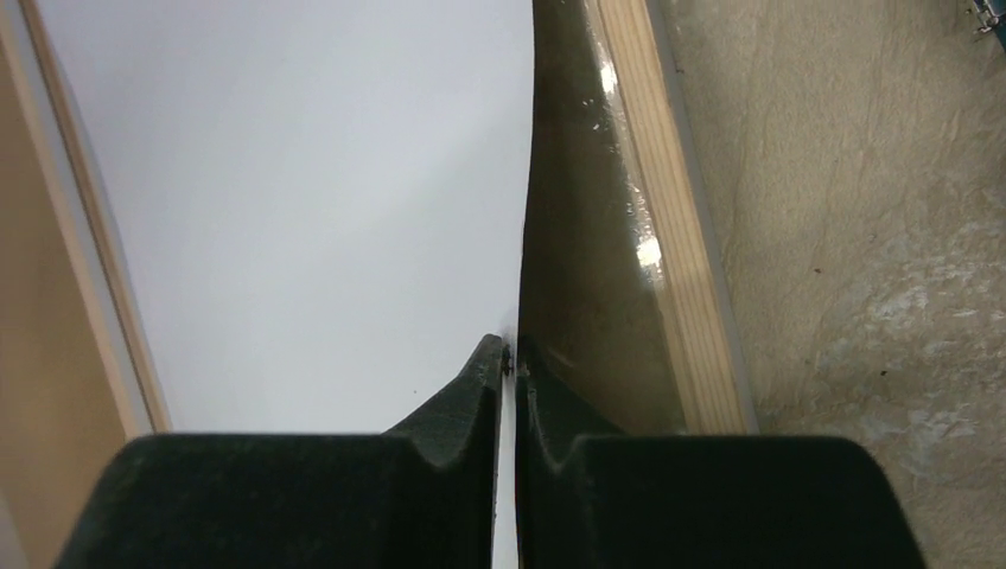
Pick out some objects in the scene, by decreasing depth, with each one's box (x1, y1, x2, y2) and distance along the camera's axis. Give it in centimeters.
1. light wooden strip: [0, 5, 149, 568], 37.1 cm
2. light wooden strip: [0, 0, 152, 437], 31.5 cm
3. light wooden strip: [20, 0, 170, 431], 30.8 cm
4. light wooden strip: [587, 0, 757, 434], 14.3 cm

